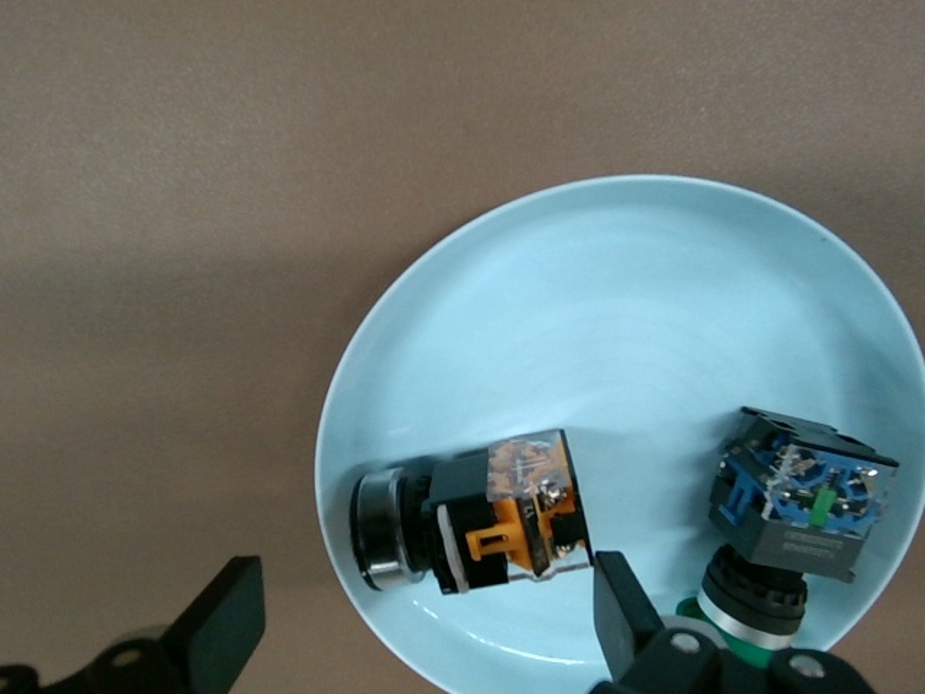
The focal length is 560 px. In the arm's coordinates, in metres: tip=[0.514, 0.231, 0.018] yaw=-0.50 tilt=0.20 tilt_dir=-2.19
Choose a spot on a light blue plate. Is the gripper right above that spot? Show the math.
Light blue plate: pixel (625, 310)
Going straight down, the gripper lands at: (432, 565)
Offset right in the image ≈ 0.060 m
Offset up in the image ≈ 0.070 m
Image right, in the arm's axes = (cos(yaw), sin(yaw)) = (cos(-0.50), sin(-0.50)) = (0.878, -0.479)
Image up, in the arm's axes = (-sin(yaw), cos(yaw)) = (0.479, 0.878)
Move = offset right · image right + offset up · image up = 0.060 · (0.878, -0.479) + 0.070 · (0.479, 0.878) = (0.086, 0.033) m
Target = tip + move = (0.514, 0.231) + (0.086, 0.033) = (0.600, 0.264) m
Length of the move = √(0.086² + 0.033²) = 0.092 m
Lined up (within 0.02 m)? 0.092 ≥ 0.02, so no
